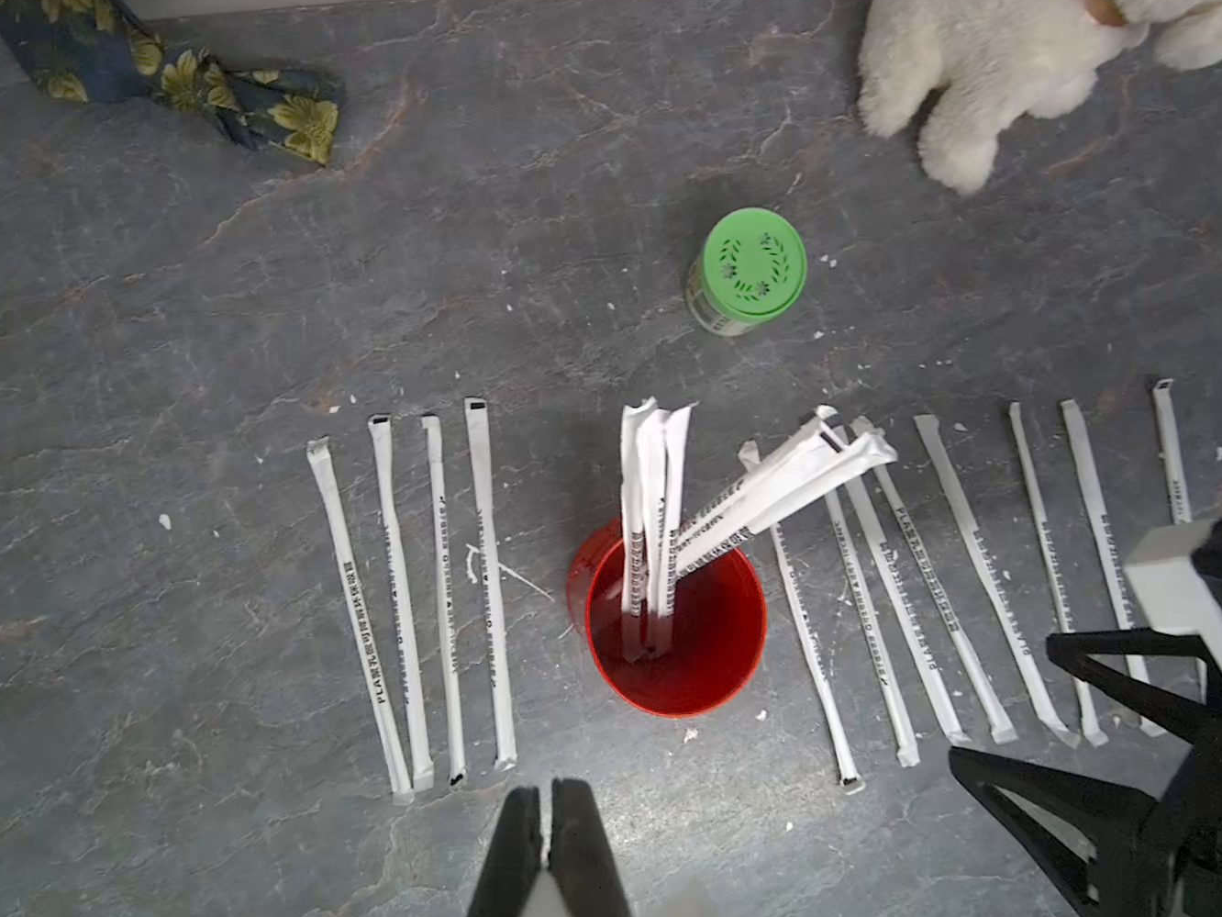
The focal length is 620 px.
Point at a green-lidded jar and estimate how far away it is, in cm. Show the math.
Position in the image: (748, 269)
Edges: (702, 249), (794, 301)
Span in the image = √((794 - 702)² + (301 - 249)²) = 106 px
Physical span ≈ 6.7 cm
Depth = focal length × physical span / span in the image = 620 × 6.7 / 106 = 39.2 cm
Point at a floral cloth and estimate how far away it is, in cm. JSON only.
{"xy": [87, 51], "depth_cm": 38.7}
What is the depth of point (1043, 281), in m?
0.46
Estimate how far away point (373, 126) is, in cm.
43.6
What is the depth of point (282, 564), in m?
0.41
